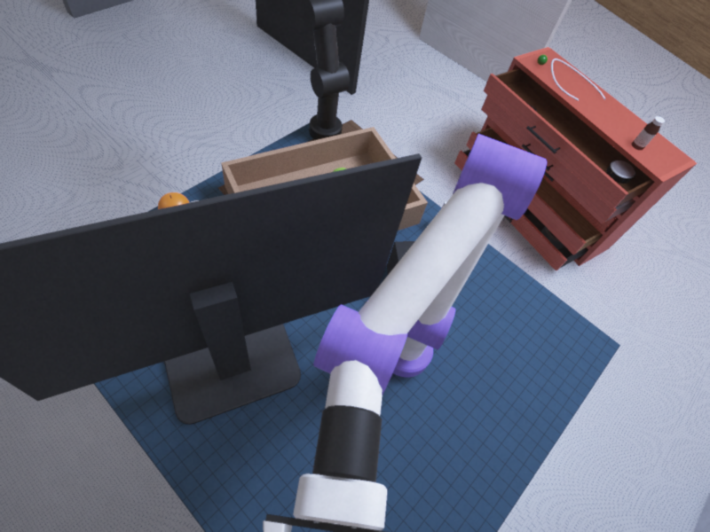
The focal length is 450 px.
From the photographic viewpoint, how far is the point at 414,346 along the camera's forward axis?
0.78 meters

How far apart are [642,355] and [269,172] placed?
1510mm

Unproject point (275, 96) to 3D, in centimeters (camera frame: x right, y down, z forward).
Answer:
(-39.0, -83.4, 221.6)

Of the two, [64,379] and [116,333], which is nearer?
[116,333]

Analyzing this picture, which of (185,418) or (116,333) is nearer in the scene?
(116,333)

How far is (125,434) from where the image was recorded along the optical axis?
4.306 feet

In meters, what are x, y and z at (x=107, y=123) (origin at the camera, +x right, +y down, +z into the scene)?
(-1.081, -0.623, 1.975)

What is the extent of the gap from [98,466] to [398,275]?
121.1cm

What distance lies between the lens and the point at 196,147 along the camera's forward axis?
1963 mm

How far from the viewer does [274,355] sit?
32.75 inches

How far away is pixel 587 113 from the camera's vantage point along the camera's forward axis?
5.248 ft

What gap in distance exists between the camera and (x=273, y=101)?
7.193ft

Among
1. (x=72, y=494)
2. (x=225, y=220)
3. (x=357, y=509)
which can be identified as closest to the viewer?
(x=357, y=509)

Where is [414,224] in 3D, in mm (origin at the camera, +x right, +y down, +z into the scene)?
(137, -96, 1051)

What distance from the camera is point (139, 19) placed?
2.42m

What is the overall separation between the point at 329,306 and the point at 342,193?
11.55 inches

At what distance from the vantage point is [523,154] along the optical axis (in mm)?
504

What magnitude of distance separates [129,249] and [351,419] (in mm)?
289

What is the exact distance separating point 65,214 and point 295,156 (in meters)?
1.15

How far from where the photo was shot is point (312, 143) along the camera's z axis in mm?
1053

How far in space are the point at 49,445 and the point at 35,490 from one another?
11.5 cm

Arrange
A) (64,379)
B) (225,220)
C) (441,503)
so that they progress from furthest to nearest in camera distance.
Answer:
(441,503), (64,379), (225,220)

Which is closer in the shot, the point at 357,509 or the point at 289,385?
the point at 357,509
